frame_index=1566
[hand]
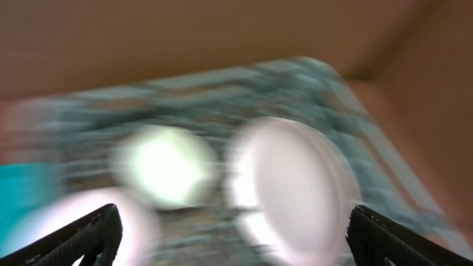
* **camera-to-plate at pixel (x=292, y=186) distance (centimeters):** 31.6
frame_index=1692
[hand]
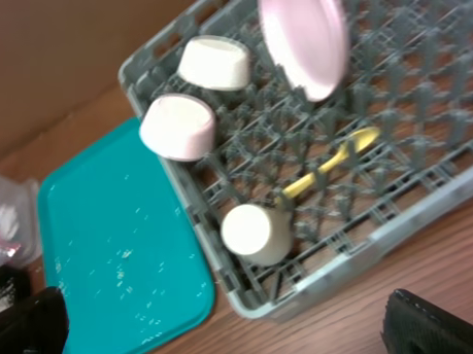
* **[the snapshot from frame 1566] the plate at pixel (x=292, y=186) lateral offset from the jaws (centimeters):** right 7.5
